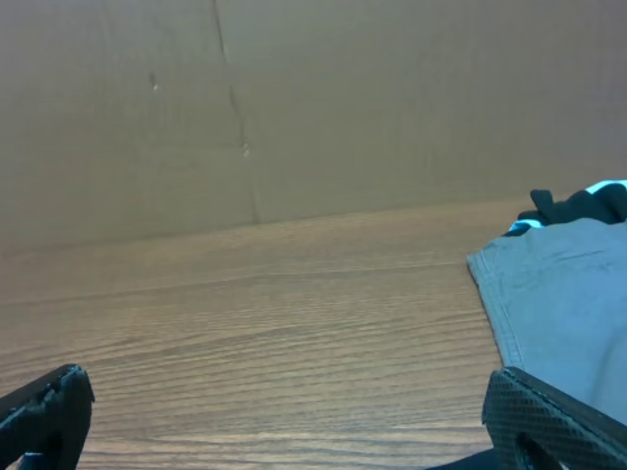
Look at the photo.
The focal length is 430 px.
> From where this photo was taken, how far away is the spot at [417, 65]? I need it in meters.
Roughly 0.54 meters.
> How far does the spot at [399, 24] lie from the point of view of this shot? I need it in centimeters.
It's roughly 51 centimeters from the lens.
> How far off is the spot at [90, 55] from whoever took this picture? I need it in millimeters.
It's about 527 millimeters away.
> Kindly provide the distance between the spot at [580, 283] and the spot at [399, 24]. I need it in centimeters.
Close to 35 centimeters.
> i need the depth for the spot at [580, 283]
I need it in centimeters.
Approximately 37 centimeters.
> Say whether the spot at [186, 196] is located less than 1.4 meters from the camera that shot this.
Yes
